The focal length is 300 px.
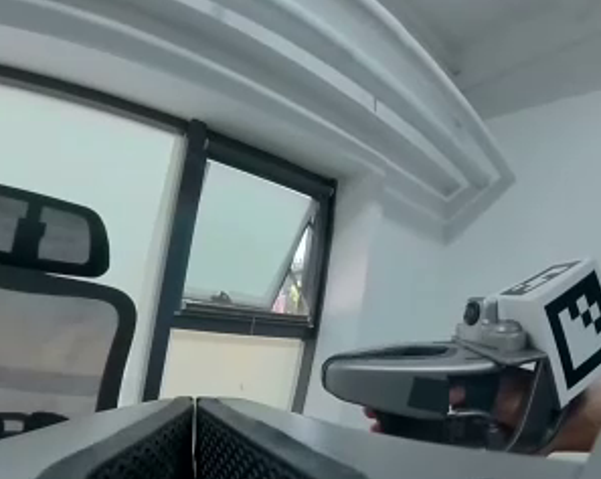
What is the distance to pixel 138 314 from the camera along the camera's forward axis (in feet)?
3.817

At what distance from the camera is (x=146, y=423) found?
75 mm

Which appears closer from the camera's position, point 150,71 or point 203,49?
point 150,71

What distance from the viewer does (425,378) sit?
0.177 m

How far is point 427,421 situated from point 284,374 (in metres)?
1.696

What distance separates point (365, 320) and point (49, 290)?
59.13 inches

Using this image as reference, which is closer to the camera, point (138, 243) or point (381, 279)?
point (138, 243)

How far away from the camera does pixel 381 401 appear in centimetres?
18.4

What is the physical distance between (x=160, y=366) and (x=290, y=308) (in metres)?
0.854

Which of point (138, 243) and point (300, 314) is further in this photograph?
point (300, 314)

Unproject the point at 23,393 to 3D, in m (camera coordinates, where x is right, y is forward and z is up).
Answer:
(-0.509, 0.382, -0.309)

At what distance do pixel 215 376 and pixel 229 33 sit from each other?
5.216ft

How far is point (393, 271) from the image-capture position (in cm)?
188.9

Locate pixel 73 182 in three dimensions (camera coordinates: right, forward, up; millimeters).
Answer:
(-927, 1025, 256)

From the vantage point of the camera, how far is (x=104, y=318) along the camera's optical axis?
587mm

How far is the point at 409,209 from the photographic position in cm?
211.2

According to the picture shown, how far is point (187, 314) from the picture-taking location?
1.271 meters
